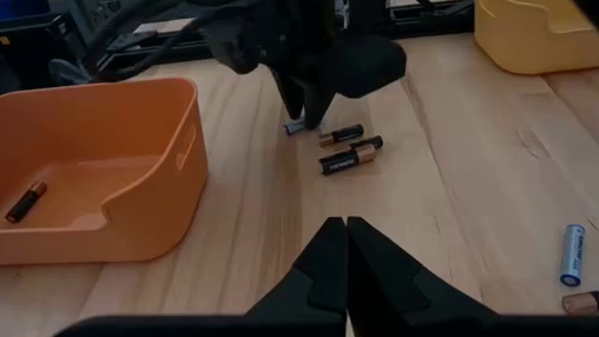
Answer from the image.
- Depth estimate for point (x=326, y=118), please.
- 38.8 centimeters
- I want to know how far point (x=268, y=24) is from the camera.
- 26.5 centimeters
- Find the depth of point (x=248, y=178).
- 33.3 centimeters
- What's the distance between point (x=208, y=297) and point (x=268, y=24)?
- 18.9 centimeters
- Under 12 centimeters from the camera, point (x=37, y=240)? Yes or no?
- No
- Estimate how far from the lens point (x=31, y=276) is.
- 28.1 centimeters
